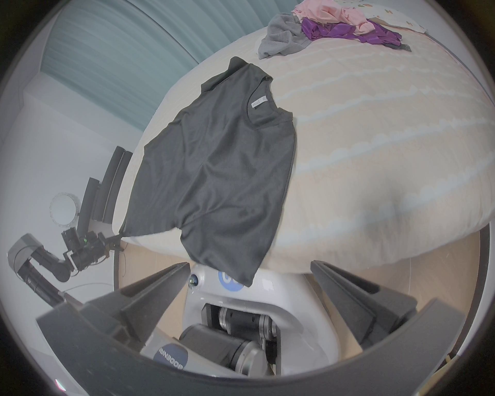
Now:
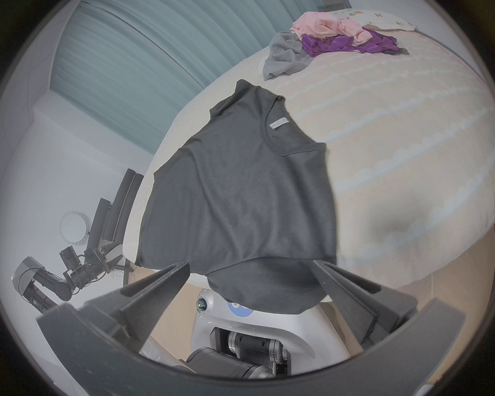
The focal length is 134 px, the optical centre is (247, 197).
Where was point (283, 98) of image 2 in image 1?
[270, 78]
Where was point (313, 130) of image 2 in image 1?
[296, 109]
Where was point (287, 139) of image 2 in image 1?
[266, 117]
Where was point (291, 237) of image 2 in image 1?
[261, 207]
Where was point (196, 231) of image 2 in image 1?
[178, 203]
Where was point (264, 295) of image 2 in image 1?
[234, 262]
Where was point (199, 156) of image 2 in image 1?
[186, 130]
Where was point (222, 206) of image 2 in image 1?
[203, 178]
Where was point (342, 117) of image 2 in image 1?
[327, 99]
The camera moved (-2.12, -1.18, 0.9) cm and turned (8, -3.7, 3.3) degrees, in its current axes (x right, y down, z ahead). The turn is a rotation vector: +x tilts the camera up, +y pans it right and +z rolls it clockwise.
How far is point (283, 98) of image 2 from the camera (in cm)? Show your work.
In image 1: (270, 78)
Lens distortion: too large to triangulate
Depth ≈ 24.8 cm
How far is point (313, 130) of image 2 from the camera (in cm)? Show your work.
In image 1: (296, 109)
Lens distortion: too large to triangulate
Depth ≈ 18.2 cm
